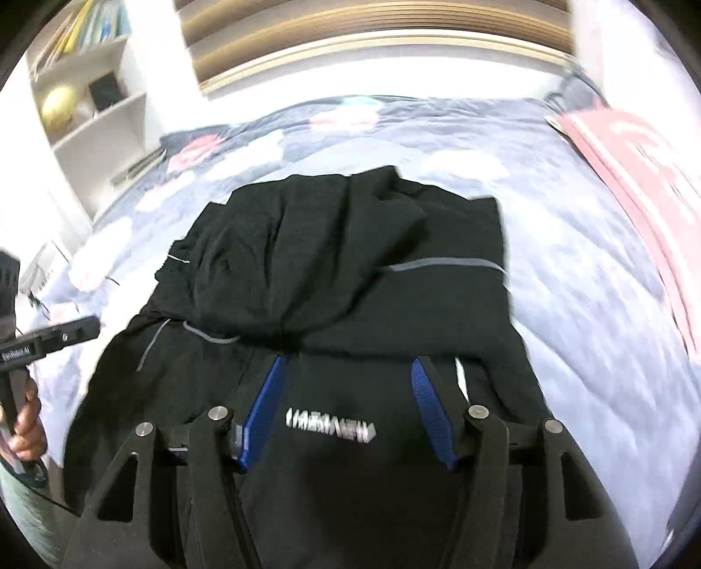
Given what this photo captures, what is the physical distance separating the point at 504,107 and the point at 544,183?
0.43 meters

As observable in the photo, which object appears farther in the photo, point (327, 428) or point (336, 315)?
point (336, 315)

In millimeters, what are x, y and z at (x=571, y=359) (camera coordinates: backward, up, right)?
(-187, -65, 211)

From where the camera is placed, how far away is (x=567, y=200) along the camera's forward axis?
0.33 meters

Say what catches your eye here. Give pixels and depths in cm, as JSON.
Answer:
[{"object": "logo", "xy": [329, 430], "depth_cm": 18.5}]

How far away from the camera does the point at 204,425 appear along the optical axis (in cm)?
6.5

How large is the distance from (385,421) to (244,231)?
0.22 meters

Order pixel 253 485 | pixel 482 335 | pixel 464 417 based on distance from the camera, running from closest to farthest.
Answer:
pixel 464 417, pixel 253 485, pixel 482 335

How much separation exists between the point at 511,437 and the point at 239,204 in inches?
12.49

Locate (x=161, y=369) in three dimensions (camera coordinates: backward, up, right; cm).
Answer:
(-24.0, -8.8, -21.2)

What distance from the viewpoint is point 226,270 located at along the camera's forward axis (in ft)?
0.79

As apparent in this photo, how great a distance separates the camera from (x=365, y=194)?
0.876ft

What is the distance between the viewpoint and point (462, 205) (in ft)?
1.04

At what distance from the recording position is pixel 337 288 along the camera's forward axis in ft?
0.76

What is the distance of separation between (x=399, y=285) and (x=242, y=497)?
22.5 cm

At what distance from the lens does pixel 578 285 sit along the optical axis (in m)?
0.23

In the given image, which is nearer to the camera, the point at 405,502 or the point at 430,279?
the point at 405,502

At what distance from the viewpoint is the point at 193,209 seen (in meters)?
0.50
